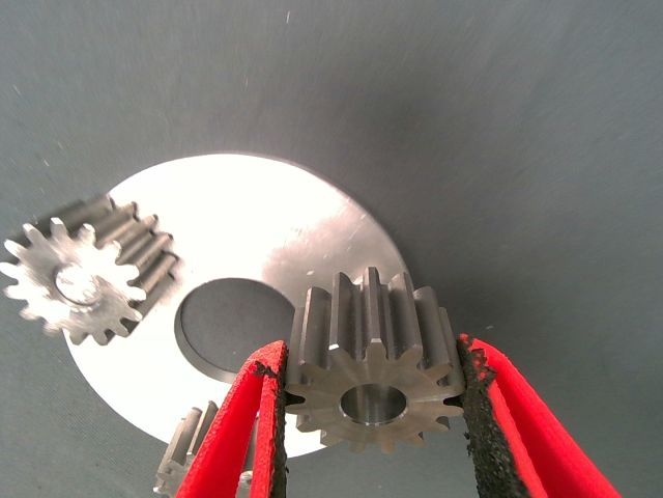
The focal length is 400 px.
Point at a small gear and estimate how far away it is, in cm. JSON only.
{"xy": [374, 363], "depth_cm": 8.0}
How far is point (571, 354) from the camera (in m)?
0.169
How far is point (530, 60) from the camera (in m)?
0.128
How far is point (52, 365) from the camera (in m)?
0.163
